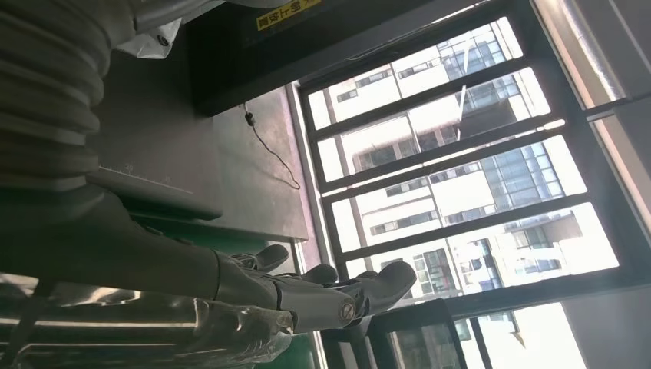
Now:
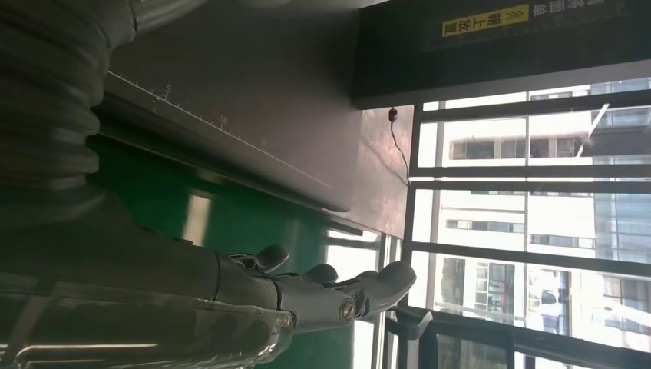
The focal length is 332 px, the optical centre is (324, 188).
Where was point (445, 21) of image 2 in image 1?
[258, 18]
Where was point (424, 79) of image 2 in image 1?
[253, 70]
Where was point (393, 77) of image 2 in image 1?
[226, 76]
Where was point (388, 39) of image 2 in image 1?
[215, 45]
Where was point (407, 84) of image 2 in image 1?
[240, 79]
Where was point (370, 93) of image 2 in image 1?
[210, 96]
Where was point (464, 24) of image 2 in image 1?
[273, 17]
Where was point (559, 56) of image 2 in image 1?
[351, 22]
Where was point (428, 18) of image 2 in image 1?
[244, 19]
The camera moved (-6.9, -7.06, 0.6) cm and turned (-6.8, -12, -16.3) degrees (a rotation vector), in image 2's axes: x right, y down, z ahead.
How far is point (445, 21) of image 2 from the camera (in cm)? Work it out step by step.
In image 1: (258, 18)
Lens distortion: small
Without the rotation = (258, 18) rotated by (6.8, 12, 16.3) degrees = (385, -37)
Disparity in x = 385 - 445 = -60 px
Pixels from centre = 385 - 324 = 61 px
Depth = (focal length × move right - pixels from centre × move ahead) / disparity = (332 × (-6.9) - 61 × 0.6) / (-60) = (-2290.8 - 36.6) / (-60) = -2327.4 / (-60) = 38.8 cm
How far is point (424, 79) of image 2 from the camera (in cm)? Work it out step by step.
In image 1: (253, 70)
Lens distortion: small
Without the rotation = (253, 70) rotated by (6.8, 12, 16.3) degrees = (364, 19)
Disparity in x = 364 - 424 = -60 px
Pixels from centre = 364 - 324 = 40 px
Depth = (focal length × move right - pixels from centre × move ahead) / disparity = (332 × (-6.9) - 40 × 0.6) / (-60) = (-2290.8 - 24) / (-60) = -2314.8 / (-60) = 38.6 cm
